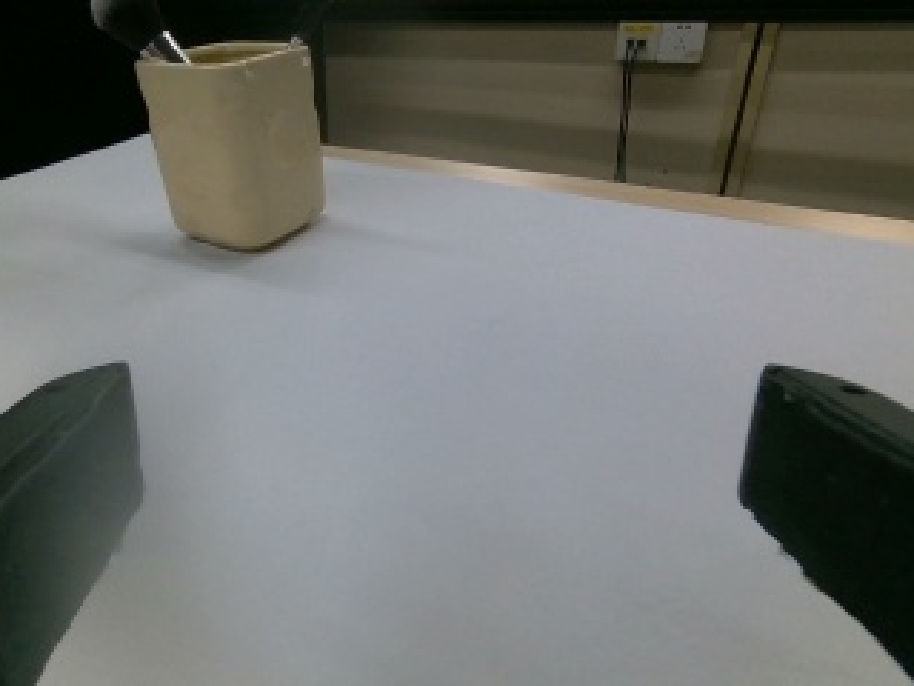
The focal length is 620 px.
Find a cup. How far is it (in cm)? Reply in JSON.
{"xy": [232, 121], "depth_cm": 33.6}
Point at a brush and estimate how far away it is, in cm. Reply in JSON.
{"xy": [149, 38], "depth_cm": 35.0}
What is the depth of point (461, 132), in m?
1.599
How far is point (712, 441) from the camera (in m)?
0.219
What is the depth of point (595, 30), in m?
1.325
